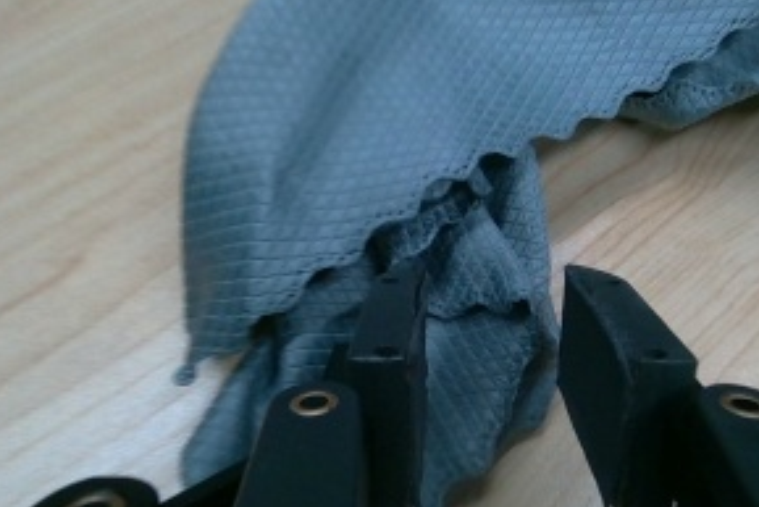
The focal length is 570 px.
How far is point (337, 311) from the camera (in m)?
0.103
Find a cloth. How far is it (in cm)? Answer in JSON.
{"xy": [395, 77], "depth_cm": 13.0}
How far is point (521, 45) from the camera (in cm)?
13.7
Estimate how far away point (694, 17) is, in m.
0.139
